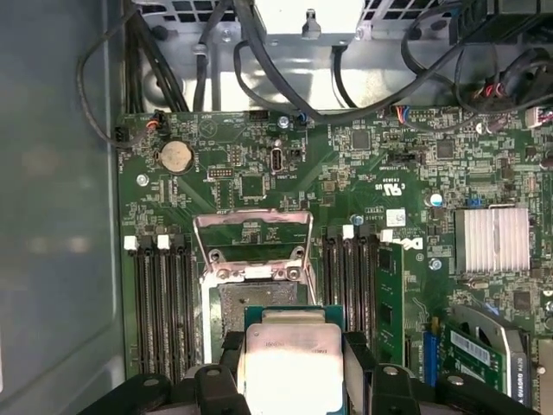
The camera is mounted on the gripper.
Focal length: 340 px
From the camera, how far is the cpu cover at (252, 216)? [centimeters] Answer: Roughly 22.4 centimeters from the viewpoint.
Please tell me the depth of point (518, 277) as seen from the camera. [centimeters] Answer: Somewhere near 23.5 centimeters.
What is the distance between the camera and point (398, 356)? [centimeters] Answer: Close to 20.2 centimeters.
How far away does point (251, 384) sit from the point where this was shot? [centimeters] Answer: The depth is 14.9 centimeters.
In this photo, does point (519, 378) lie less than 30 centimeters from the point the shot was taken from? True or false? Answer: True.
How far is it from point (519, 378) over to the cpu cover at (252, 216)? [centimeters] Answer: They're about 16.5 centimeters apart.
